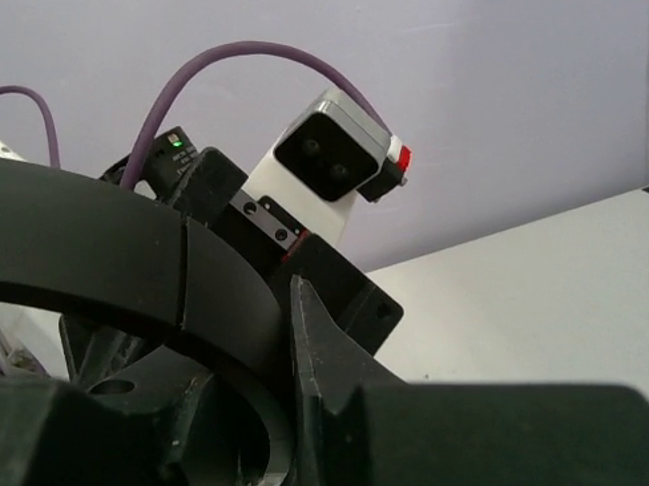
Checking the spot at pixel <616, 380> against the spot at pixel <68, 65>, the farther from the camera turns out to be the spot at pixel <68, 65>.
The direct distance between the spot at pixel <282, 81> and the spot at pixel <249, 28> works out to 0.080 m.
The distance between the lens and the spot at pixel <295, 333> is 0.104 m.
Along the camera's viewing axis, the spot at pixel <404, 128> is 0.753 m out.
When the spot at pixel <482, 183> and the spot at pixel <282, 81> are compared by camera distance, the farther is the spot at pixel <482, 183>.
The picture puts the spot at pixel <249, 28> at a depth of 0.653 m.
